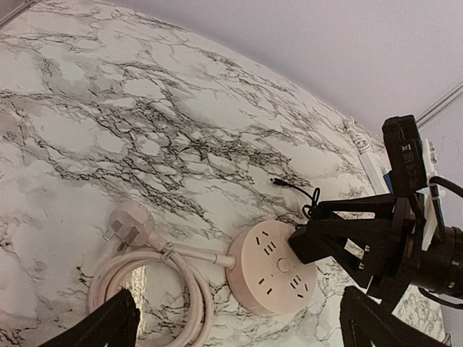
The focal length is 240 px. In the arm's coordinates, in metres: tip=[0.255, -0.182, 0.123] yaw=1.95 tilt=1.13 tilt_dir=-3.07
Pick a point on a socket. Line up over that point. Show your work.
Socket: at (269, 281)
Spot straight below the gripper: (162, 313)
Offset right in the picture ≈ 0.091 m
Offset up in the picture ≈ 0.033 m
Picture right, in the arm's axes = (cos(yaw), sin(yaw)) = (cos(1.95), sin(1.95)) = (-0.370, 0.929)
Picture up, in the arm's axes = (-sin(yaw), cos(yaw)) = (-0.929, -0.370)
Move = offset right × picture right + offset up × picture up = 0.091 × (-0.370, 0.929) + 0.033 × (-0.929, -0.370) = (-0.064, 0.072) m
Goal = tip + move = (0.255, -0.182) + (-0.064, 0.072) = (0.191, -0.110) m
Length of the move = √((-0.064)² + 0.072²) = 0.096 m
Lined up before the move (within 0.02 m)? 0.096 ≥ 0.02, so no
